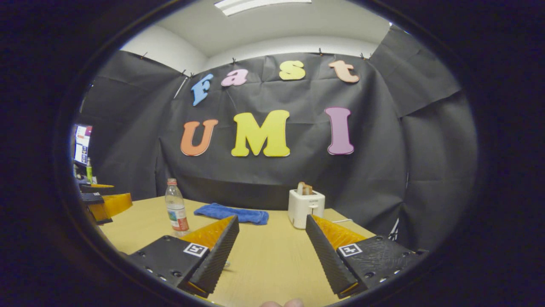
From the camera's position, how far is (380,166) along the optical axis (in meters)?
0.569

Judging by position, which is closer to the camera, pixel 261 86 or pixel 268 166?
pixel 268 166

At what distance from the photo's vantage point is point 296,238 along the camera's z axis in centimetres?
40.0

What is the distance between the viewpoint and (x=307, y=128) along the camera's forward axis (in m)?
0.708

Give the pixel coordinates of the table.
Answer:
[272, 260]

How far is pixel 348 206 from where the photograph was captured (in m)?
0.621

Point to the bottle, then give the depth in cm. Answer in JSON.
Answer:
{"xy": [175, 208], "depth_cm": 29.7}

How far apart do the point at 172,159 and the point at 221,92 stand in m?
0.706

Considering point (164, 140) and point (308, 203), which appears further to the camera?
point (164, 140)

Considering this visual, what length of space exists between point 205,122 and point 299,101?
0.677m

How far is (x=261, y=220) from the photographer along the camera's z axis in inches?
21.65

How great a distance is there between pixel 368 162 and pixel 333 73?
0.729 metres

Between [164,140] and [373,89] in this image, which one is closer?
[373,89]

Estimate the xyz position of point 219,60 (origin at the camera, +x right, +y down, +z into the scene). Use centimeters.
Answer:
(-67.3, -133.3, 113.6)

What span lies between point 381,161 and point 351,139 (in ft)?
0.762

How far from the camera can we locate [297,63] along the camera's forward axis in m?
0.821

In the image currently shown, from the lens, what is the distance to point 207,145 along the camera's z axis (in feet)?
2.713

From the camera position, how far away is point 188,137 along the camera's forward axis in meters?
0.869

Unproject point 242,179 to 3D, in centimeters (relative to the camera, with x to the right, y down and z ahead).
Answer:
(-17.8, 14.4, 74.5)
